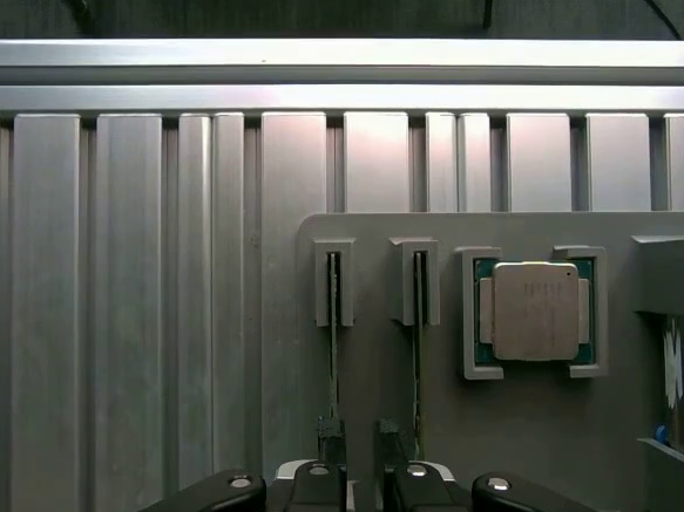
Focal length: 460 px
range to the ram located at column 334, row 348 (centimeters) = 19
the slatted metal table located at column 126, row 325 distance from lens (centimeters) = 22
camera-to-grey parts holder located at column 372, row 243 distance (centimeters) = 22
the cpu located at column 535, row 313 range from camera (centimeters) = 20
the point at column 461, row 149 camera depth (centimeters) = 23
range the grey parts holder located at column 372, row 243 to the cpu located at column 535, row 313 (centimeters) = 8
